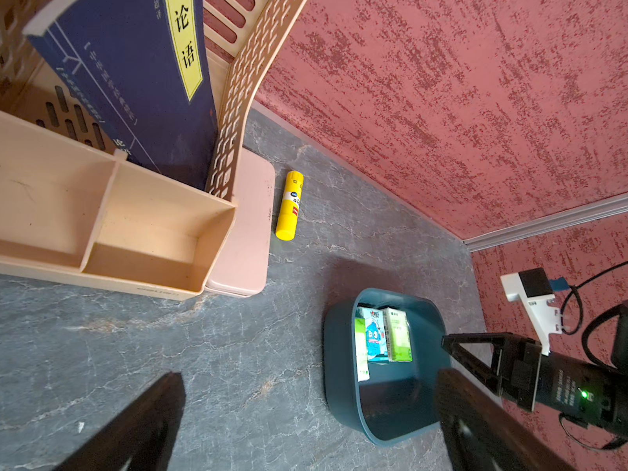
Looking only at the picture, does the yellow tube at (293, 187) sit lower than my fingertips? no
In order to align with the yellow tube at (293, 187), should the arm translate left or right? left
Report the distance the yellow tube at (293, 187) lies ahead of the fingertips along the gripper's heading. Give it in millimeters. about 297 millimeters
